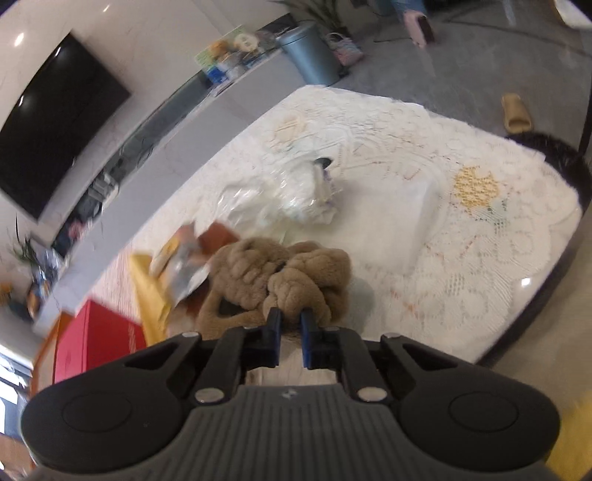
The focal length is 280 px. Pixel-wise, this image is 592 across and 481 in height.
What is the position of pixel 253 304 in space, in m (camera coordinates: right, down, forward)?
(-0.026, 0.038, 0.194)

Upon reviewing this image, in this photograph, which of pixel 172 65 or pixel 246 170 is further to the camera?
pixel 172 65

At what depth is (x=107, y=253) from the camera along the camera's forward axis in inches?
64.77

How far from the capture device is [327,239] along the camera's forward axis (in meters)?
0.266

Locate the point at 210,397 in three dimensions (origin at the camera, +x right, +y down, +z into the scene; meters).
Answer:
(-0.018, 0.033, 0.054)

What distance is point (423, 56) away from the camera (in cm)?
111.0

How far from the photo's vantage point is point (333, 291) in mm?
181

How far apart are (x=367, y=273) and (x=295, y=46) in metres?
1.502

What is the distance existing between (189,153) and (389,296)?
63.70 inches

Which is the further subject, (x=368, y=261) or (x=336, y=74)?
(x=336, y=74)

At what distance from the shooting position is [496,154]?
0.207 m

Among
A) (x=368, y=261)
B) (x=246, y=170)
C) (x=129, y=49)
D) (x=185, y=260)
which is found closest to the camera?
(x=368, y=261)

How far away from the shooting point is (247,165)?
0.437 meters

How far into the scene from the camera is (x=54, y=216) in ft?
4.961

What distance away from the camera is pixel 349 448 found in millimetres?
42

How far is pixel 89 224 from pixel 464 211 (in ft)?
6.844

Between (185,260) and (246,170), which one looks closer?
(185,260)

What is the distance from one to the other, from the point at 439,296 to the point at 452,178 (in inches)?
4.66

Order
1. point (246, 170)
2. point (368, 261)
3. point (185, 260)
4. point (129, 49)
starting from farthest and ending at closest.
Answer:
point (129, 49) > point (246, 170) > point (185, 260) > point (368, 261)

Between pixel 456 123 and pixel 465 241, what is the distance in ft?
0.540

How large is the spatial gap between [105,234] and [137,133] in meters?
0.707

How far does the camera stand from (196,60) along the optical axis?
4.565 feet

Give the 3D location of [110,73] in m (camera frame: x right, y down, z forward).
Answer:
(-1.069, -1.049, 1.132)
